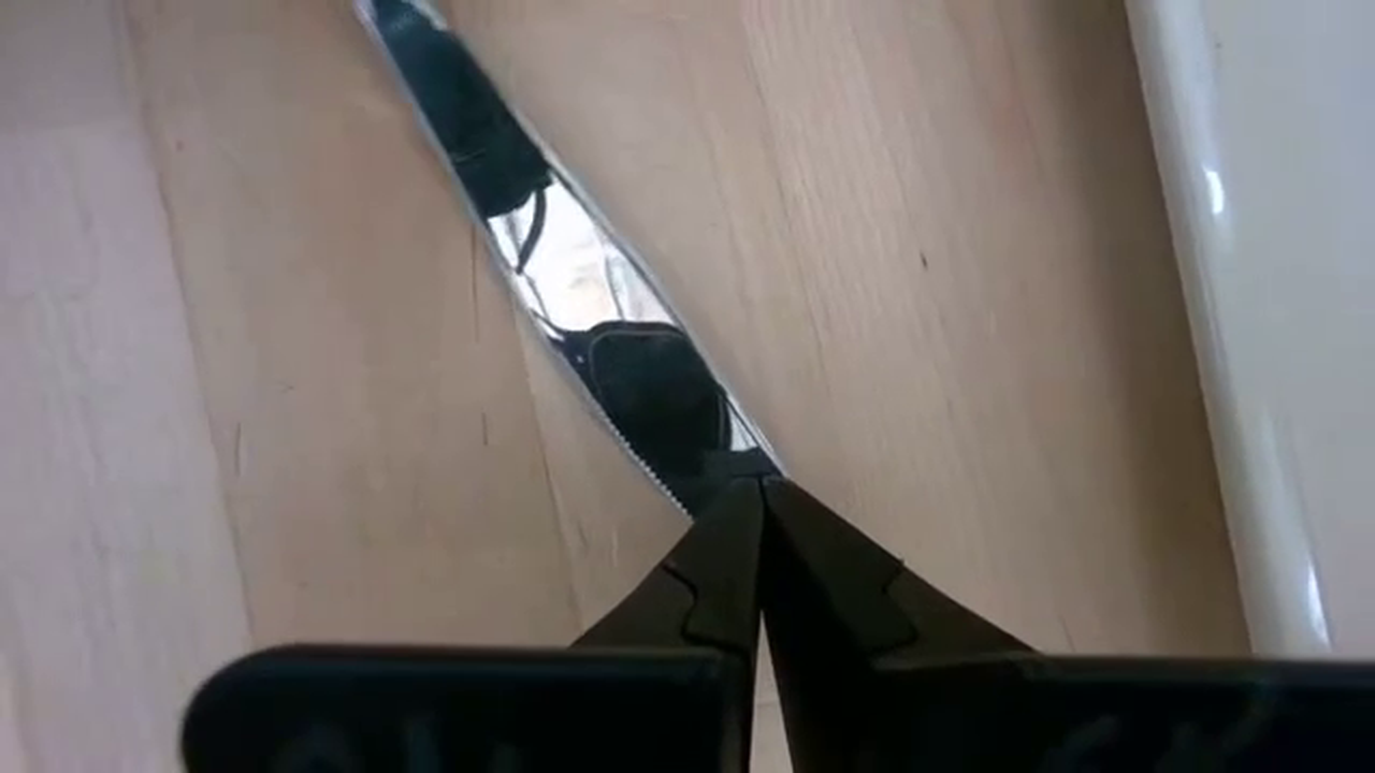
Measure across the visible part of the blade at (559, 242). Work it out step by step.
Actual size ≈ 1.7 cm
Edges: (508, 278), (598, 215)
Apparent size = √((598 - 508)² + (278 - 215)²) = 110 px
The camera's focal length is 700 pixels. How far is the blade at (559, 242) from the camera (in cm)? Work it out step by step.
Distance = focal length · actual size / apparent size = 700 · 1.7 / 110 = 10.8 cm
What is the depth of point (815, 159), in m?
0.113
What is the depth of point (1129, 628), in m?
0.114
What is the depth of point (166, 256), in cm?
10.4
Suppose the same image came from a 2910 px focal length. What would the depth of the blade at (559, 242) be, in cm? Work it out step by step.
Distance = focal length · actual size / apparent size = 2910 · 1.7 / 110 = 45.0 cm
